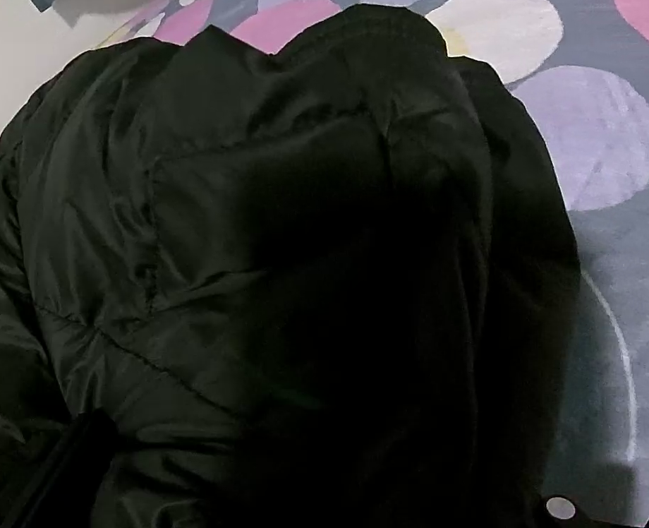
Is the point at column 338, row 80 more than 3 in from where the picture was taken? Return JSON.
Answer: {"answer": true}
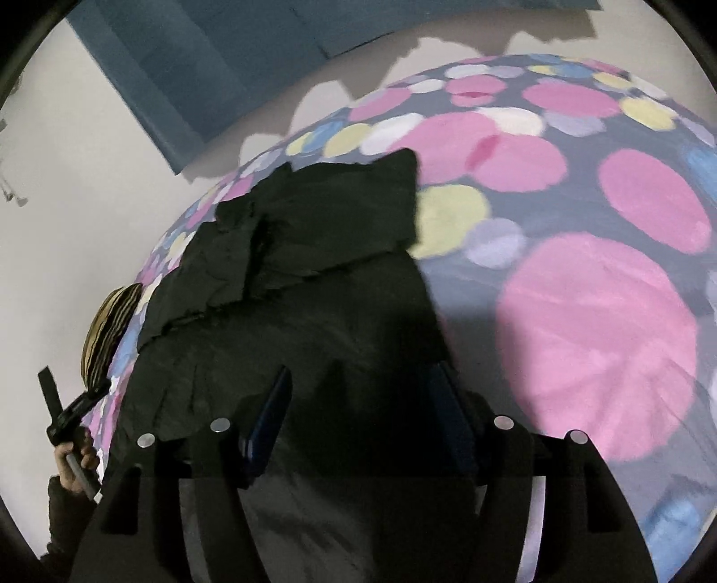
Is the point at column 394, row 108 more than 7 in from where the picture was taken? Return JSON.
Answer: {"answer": true}
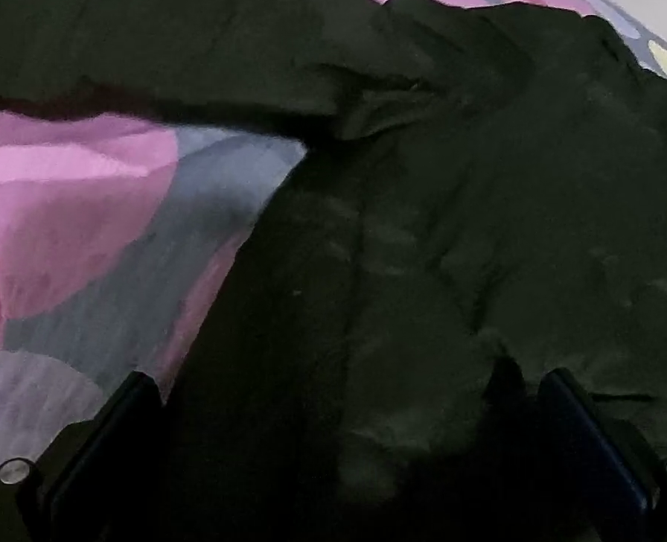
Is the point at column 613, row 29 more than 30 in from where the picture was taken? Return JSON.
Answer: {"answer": false}
